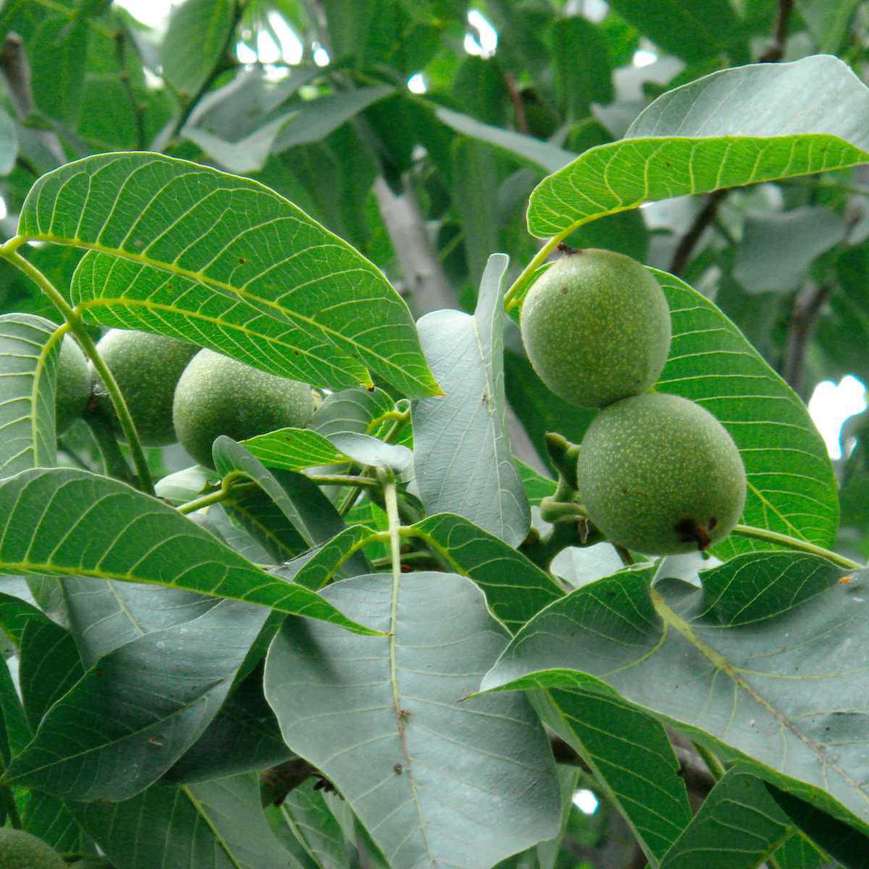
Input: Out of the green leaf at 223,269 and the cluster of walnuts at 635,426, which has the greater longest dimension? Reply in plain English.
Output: The green leaf, by longest dimension.
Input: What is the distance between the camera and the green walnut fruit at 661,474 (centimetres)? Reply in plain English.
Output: I'd say 43.7 centimeters.
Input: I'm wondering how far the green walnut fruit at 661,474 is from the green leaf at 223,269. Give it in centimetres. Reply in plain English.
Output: They're about 12.7 centimeters apart.
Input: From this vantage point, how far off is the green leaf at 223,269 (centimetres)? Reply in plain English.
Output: The camera is 43.6 centimeters from the green leaf at 223,269.
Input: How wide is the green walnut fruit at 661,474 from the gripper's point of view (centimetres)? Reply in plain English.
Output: It's about 4.6 centimeters across.
